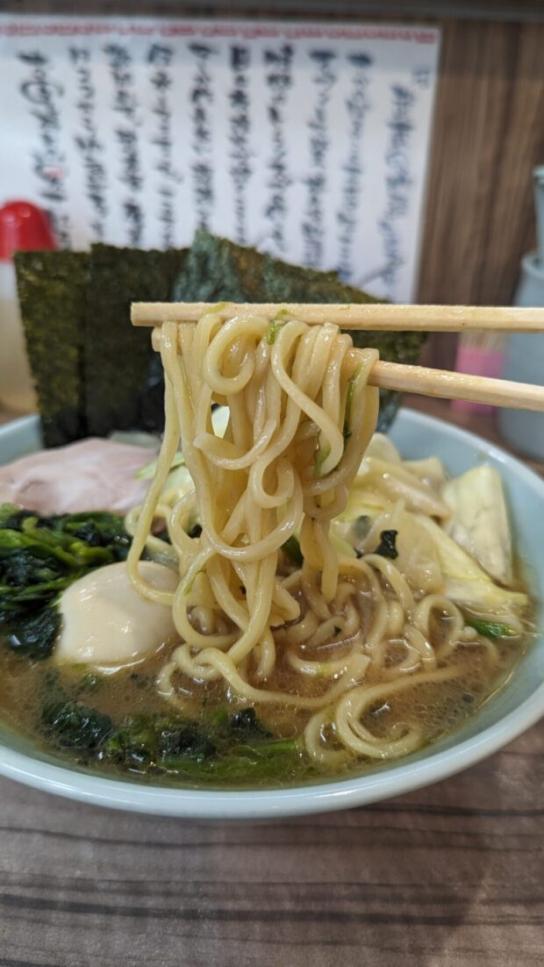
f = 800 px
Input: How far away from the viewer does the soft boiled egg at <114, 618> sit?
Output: 26 cm.
